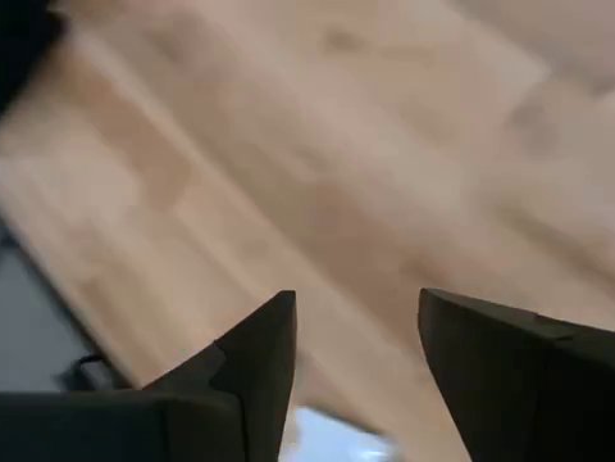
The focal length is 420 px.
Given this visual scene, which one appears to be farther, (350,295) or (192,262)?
(192,262)

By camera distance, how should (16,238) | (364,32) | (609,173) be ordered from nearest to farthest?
(609,173)
(364,32)
(16,238)

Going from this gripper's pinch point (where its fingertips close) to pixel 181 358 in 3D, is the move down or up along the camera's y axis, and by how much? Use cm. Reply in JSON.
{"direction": "down", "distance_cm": 8.1}

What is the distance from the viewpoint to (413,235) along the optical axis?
0.244 meters

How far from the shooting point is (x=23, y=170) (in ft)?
1.298

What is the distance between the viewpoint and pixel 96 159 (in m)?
0.353

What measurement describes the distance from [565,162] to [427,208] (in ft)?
0.242

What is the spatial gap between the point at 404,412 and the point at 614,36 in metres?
0.232

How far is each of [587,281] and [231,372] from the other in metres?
0.211

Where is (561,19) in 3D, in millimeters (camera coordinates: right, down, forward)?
(129, -107, 206)

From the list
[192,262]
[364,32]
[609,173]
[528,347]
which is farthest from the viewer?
[192,262]

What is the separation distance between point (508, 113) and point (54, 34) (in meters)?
0.367

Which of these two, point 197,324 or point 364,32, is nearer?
point 364,32

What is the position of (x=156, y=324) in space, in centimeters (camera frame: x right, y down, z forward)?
(-12.1, 7.5, 33.5)

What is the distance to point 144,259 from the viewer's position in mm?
337

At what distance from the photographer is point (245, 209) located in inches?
11.53

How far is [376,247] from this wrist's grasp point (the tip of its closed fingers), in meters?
0.148

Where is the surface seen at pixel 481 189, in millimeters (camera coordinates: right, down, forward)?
(96, -23, 227)

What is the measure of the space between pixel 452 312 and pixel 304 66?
22.0cm

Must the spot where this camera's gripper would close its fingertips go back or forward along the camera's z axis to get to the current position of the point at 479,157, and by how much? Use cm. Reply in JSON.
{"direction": "forward", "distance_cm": 11.8}

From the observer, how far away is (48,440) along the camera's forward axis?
1.50 inches

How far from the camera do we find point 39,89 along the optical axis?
14.92 inches

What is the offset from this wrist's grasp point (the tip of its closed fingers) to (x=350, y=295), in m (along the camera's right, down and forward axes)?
(0.014, 0.022, 0.155)

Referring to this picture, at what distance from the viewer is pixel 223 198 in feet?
0.984

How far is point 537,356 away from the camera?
0.063 m

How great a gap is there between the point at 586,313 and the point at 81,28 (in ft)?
1.379
